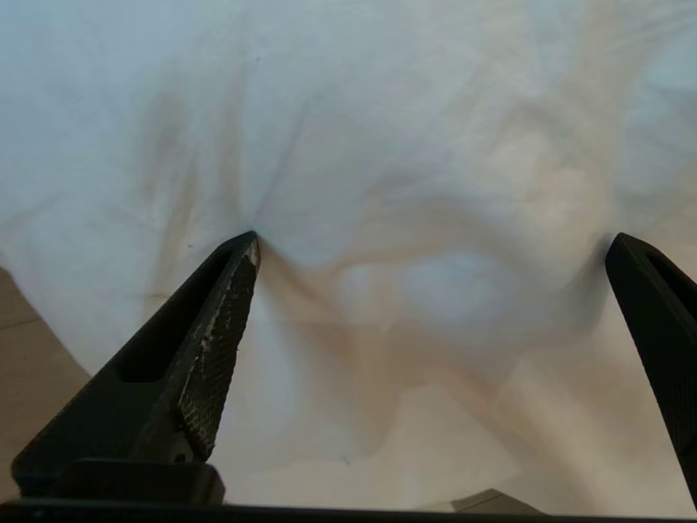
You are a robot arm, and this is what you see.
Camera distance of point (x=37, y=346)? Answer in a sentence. Point (x=37, y=346) lies at roughly 56.3 centimeters from the camera.
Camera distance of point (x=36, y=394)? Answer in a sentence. Point (x=36, y=394) lies at roughly 55.8 centimeters from the camera.
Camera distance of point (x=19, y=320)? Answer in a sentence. Point (x=19, y=320) lies at roughly 56.6 centimeters from the camera.
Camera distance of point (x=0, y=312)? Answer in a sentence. Point (x=0, y=312) lies at roughly 56.6 centimeters from the camera.
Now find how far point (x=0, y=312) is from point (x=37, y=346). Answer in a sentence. As the crow flies, point (x=37, y=346) to point (x=0, y=312) is 5.6 centimeters.
